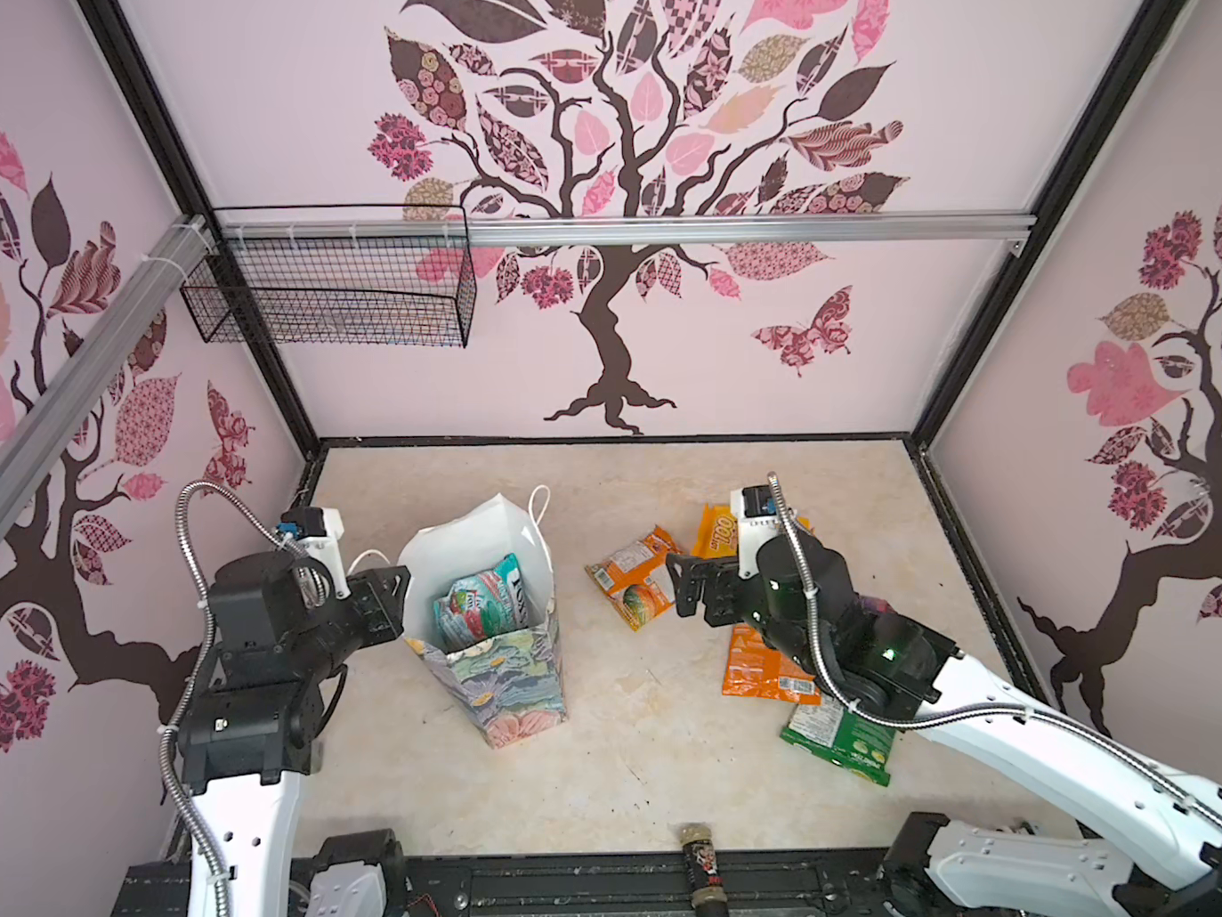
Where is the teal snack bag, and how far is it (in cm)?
(494, 605), 88.9 cm
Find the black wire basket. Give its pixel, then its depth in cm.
(287, 271), 95.6 cm
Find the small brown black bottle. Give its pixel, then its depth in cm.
(697, 839), 76.7 cm
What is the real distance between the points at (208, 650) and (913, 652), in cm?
55.3
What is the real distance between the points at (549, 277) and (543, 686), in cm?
62.7
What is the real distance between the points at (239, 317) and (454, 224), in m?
0.376
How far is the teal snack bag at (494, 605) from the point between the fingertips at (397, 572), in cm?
20.9
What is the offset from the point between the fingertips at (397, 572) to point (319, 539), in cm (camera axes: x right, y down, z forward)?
-4.3, -4.2, -10.1
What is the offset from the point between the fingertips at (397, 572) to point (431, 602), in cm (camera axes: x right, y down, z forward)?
0.6, 5.2, 12.5
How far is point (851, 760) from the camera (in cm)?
83.1
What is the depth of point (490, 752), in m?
0.861
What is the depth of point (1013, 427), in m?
1.127
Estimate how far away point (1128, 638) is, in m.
0.820
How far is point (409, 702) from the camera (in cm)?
90.5
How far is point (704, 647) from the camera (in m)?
0.961
